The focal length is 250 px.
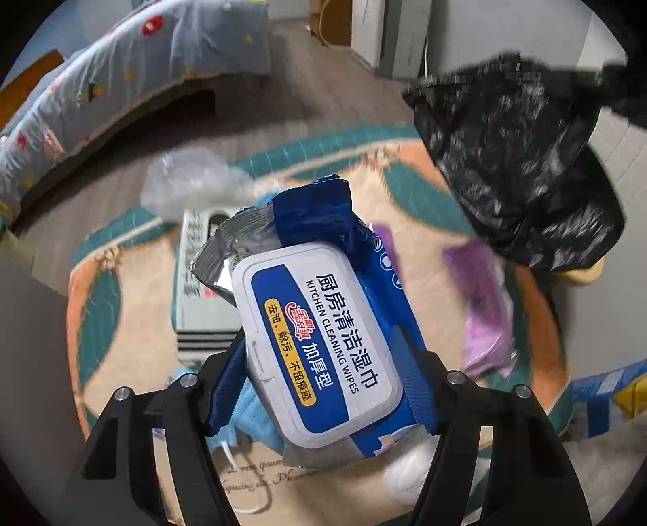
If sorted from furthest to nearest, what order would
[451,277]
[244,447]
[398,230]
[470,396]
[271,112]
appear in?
[271,112], [398,230], [451,277], [244,447], [470,396]

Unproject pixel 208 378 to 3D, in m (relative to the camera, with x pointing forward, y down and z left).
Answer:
(0.074, 0.038, 0.040)

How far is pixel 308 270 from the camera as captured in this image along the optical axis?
12.0cm

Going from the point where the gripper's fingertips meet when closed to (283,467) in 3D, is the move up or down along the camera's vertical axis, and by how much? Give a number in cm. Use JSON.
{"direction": "down", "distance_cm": 11.2}

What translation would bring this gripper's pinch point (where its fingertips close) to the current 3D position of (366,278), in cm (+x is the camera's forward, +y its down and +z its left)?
(0.1, -2.9, -2.3)

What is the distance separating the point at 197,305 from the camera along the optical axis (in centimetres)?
15.5

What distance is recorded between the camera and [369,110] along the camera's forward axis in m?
0.712

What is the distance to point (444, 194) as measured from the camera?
0.230 meters

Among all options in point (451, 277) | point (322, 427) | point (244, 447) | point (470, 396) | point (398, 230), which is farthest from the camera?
point (398, 230)

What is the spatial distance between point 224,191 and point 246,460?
0.718 feet

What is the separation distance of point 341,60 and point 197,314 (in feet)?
4.635

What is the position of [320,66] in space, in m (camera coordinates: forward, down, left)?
(0.920, -0.967, 0.018)

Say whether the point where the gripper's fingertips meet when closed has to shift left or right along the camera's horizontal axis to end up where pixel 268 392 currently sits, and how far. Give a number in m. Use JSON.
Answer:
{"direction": "left", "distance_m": 0.023}

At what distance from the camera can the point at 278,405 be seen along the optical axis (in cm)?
9.1

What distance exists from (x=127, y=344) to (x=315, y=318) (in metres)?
0.202

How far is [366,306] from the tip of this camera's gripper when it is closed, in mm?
29

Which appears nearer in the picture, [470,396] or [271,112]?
[470,396]

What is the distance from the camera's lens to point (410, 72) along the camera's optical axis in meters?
0.837

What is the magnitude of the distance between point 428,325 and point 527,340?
10.5 cm

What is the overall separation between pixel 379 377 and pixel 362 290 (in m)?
0.044

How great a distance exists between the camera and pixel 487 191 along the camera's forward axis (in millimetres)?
112

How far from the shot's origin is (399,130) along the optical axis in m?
0.267

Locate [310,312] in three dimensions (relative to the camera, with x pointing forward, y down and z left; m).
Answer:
(0.111, 0.020, 0.006)

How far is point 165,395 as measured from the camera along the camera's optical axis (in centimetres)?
6.0

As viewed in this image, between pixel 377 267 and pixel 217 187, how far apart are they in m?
0.150

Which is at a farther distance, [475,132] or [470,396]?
[475,132]

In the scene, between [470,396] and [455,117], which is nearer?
[470,396]
